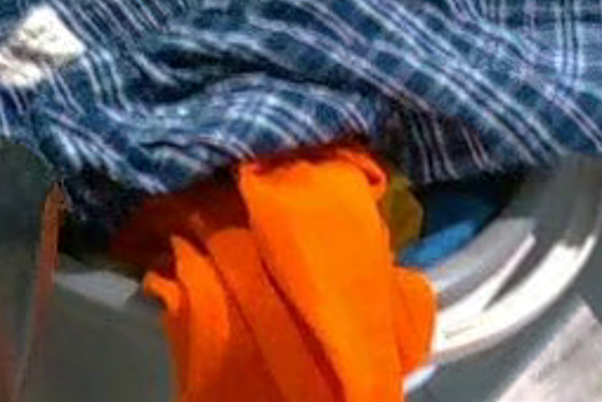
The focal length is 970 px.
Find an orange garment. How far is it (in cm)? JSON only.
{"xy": [291, 327], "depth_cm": 33.5}
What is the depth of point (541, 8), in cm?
50.1
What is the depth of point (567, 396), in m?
1.074
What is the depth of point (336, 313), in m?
0.329
